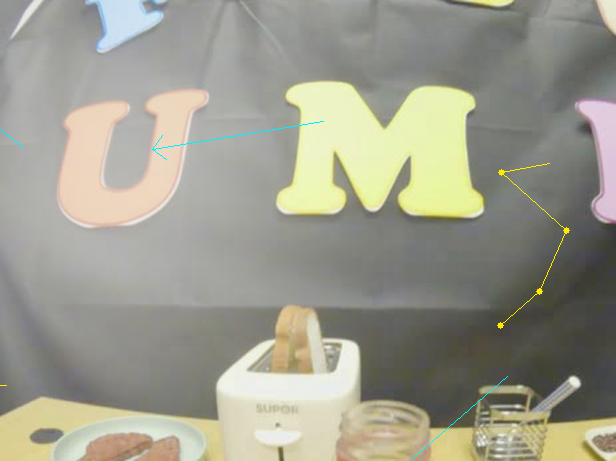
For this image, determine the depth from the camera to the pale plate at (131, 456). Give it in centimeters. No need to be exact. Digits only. 46
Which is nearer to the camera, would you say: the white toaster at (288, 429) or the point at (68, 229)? white toaster at (288, 429)
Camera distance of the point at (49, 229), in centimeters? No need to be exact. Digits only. 82
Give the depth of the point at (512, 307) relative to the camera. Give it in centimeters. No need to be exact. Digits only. 66
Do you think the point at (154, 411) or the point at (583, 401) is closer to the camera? point at (583, 401)
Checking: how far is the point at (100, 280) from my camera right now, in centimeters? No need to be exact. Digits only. 78
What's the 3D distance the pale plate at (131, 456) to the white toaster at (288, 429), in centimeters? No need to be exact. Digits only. 29
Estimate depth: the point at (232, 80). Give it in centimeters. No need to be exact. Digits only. 83
